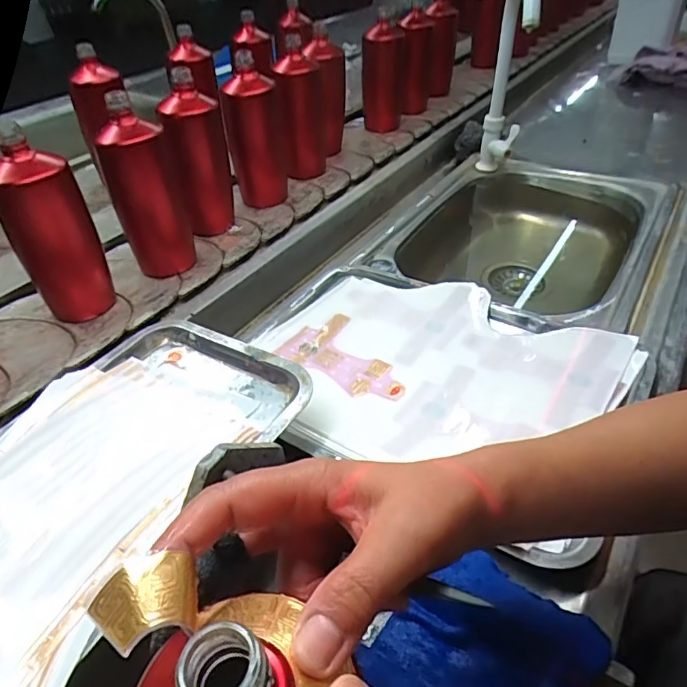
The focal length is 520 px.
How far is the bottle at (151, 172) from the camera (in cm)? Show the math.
Edges: (112, 90), (170, 277)
Real span ~ 23.9 cm
Span in the image = sqrt((170 - 112)**2 + (277 - 90)**2) = 196 px
Depth = focal length * real span / span in the image = 520 * 23.9 / 196 = 63.4 cm
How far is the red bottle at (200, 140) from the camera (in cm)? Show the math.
Edges: (174, 66), (226, 231)
Real span ~ 23.7 cm
Span in the image = sqrt((226 - 174)**2 + (231 - 66)**2) = 173 px
Depth = focal length * real span / span in the image = 520 * 23.7 / 173 = 71.2 cm
